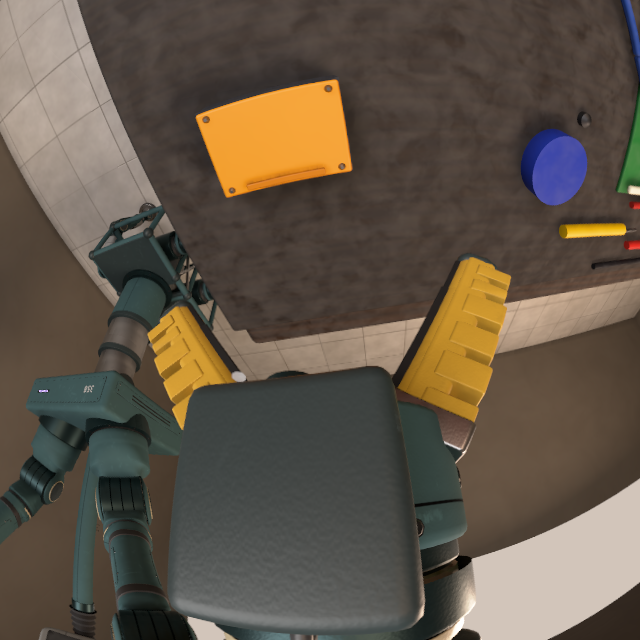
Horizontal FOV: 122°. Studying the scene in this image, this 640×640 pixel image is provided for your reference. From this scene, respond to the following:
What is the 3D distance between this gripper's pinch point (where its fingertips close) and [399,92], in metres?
0.379

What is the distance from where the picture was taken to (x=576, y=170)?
0.350m

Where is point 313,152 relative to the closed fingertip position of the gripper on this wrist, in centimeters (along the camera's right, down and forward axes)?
(-1.0, -20.2, 20.7)

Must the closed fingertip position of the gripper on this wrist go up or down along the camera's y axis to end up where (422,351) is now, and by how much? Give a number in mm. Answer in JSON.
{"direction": "down", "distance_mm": 18}

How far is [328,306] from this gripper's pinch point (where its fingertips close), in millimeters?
521

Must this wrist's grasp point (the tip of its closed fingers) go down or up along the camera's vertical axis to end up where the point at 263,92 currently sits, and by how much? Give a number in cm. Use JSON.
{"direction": "up", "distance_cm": 26.0}

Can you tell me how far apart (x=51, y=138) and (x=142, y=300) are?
3.402 feet

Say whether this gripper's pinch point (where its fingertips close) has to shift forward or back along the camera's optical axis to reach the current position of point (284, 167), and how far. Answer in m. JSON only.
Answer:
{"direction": "forward", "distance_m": 0.221}

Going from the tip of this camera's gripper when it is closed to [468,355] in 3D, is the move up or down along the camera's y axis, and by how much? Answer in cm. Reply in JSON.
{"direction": "down", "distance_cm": 1.9}

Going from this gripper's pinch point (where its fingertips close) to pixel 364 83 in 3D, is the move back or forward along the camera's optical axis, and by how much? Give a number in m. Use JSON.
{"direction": "forward", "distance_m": 0.185}

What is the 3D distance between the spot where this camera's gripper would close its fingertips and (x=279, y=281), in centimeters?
47.0

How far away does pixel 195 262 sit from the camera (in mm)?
535

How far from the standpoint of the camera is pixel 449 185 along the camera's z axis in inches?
17.23

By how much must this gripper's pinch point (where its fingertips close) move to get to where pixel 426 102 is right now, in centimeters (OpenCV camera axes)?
(15.1, -30.3, 20.3)

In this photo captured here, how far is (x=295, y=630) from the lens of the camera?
2.0 cm

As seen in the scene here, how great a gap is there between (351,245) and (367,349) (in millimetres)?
1693

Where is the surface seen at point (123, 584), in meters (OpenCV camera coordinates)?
(-0.249, 0.335, 0.214)

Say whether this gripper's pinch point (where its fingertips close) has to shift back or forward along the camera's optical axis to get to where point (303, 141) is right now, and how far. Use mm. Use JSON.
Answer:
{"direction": "forward", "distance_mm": 195}

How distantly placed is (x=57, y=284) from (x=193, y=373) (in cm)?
177.6

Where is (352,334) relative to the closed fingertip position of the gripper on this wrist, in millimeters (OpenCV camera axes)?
(217, 106, 1885)
